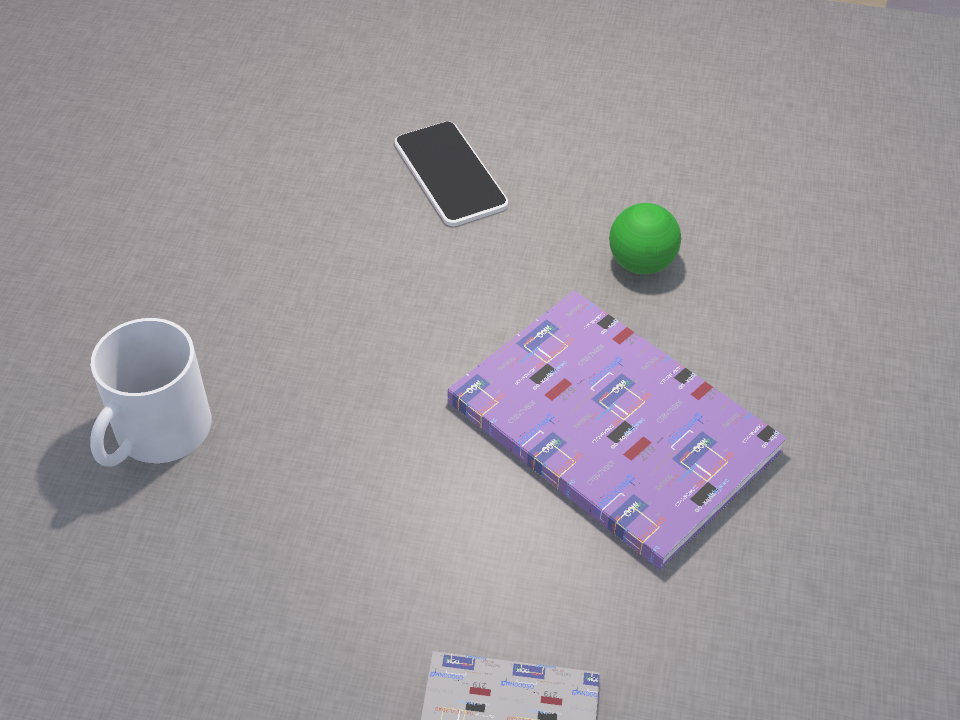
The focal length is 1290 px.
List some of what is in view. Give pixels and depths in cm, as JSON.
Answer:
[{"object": "ball", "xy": [645, 238], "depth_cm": 116.9}, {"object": "book", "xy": [617, 426], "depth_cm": 108.2}]

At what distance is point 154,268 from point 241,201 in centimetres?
11.7

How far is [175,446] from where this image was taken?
1.067 meters

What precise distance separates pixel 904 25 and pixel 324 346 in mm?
788

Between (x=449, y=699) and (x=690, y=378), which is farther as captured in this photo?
(x=690, y=378)

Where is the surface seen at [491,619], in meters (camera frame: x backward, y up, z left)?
(-0.986, -0.199, -0.009)

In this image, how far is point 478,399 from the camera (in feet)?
3.608

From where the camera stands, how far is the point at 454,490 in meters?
1.061

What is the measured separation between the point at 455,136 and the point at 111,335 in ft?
1.464

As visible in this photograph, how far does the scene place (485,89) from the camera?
4.569 feet

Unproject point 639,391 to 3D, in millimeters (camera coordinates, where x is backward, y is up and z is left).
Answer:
(-1106, -27, -137)

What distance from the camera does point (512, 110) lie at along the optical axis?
1370 millimetres

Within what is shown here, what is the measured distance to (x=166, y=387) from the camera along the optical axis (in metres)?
1.013

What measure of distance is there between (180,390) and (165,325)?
6.5 centimetres

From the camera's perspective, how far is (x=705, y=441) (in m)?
1.073

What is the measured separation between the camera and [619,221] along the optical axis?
1186 mm

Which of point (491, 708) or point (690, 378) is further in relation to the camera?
point (690, 378)

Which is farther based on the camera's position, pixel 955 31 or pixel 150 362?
pixel 955 31
